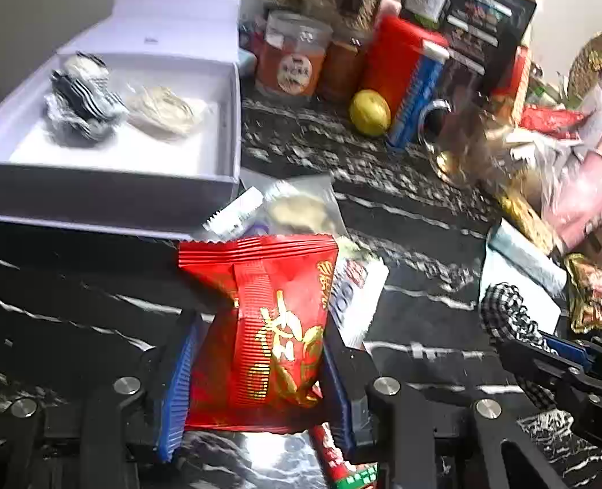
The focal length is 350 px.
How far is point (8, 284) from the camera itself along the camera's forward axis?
6.91 inches

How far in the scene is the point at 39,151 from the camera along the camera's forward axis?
259 mm

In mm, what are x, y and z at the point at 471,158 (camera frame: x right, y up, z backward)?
(213, 101, -389)

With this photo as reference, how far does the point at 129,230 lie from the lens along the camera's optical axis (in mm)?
236

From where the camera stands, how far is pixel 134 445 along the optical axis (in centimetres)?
6.1

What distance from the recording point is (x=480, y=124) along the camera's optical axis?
1.151 ft

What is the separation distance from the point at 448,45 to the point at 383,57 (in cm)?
12.1

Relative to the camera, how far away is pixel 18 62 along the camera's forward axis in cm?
53.0

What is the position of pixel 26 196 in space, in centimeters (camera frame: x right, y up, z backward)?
(-19.6, 3.3, -19.4)

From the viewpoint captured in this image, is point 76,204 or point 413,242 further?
point 413,242

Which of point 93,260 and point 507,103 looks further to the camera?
point 507,103

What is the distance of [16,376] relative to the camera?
0.470 feet

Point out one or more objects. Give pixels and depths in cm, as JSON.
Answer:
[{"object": "white box", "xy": [117, 184], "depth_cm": 20.3}, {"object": "red snack packet", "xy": [266, 327], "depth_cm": 9.3}]

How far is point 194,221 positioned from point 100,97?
0.150 meters

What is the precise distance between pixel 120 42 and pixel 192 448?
433mm

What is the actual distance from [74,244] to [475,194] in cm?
45.4

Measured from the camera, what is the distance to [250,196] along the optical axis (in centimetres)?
23.6

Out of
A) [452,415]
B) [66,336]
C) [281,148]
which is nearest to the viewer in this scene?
[452,415]
